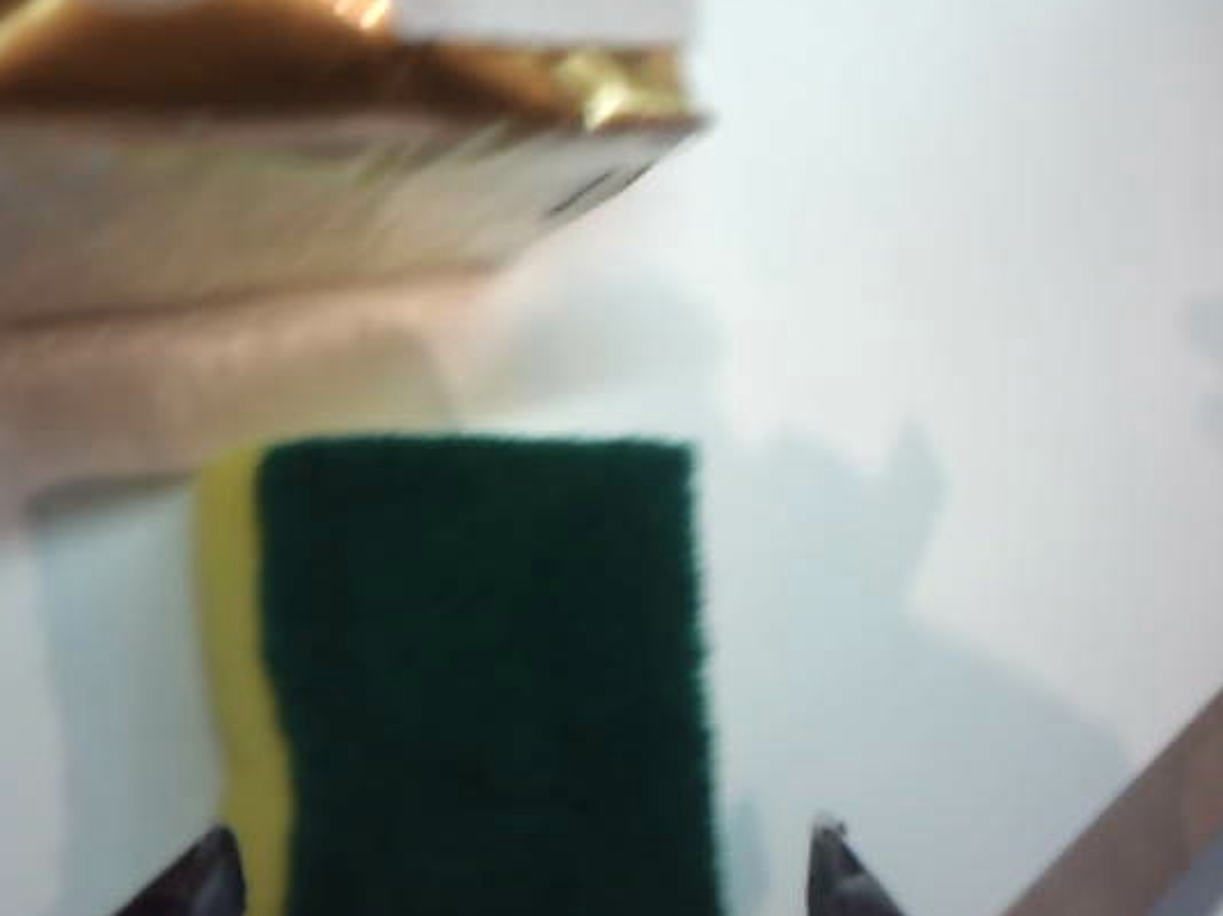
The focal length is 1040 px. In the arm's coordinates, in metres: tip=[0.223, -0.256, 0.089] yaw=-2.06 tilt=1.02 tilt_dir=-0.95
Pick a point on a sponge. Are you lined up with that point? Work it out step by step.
Sponge: pixel (479, 701)
Going straight down, the gripper lands at: (322, 856)
Gap right in the image ~ 0.016 m
Gap up in the image ~ 0.020 m
Image right, in the arm's axes = (cos(yaw), sin(yaw)) = (cos(-2.06), sin(-2.06)) = (-0.470, -0.883)
Image up, in the arm's axes = (-sin(yaw), cos(yaw)) = (0.883, -0.470)
Move = gap right * image right + gap up * image up = 0.016 * (-0.470, -0.883) + 0.020 * (0.883, -0.470) = (0.010, -0.024) m
Target = tip + move = (0.223, -0.256) + (0.010, -0.024) = (0.233, -0.280) m
Distance to move = sqrt(0.010**2 + (-0.024)**2) = 0.026 m
Lined up (within 0.02 m)? 0.026 >= 0.02, so no
